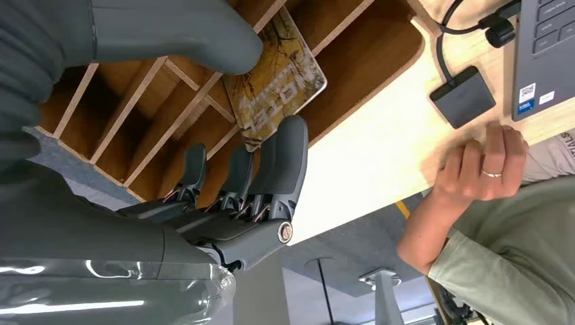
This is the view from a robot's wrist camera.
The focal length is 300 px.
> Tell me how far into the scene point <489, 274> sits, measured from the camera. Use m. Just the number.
0.503
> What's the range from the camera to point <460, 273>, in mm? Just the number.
514
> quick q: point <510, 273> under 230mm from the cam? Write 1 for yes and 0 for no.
0
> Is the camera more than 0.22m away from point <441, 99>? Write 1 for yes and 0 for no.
1
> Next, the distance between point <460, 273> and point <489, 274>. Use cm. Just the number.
4.3
